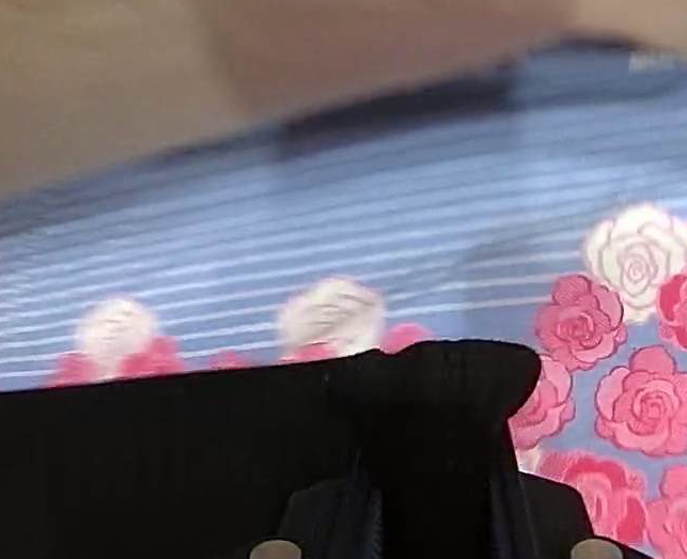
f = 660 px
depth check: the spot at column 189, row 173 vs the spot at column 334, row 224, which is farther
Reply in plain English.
Between the spot at column 189, row 173 and the spot at column 334, row 224, the more distant from the lens is the spot at column 189, row 173.
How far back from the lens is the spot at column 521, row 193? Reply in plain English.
The distance between the lens and the spot at column 521, row 193 is 185 millimetres.
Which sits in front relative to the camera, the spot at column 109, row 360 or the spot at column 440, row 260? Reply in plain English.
Between the spot at column 109, row 360 and the spot at column 440, row 260, the one that comes first in depth is the spot at column 440, row 260.
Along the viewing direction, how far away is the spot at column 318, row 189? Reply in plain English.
The z-distance from the camera to the spot at column 318, row 189 is 210 millimetres.
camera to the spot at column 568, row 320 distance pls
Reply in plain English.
Measured from the camera, the spot at column 568, row 320 is 166 millimetres away.
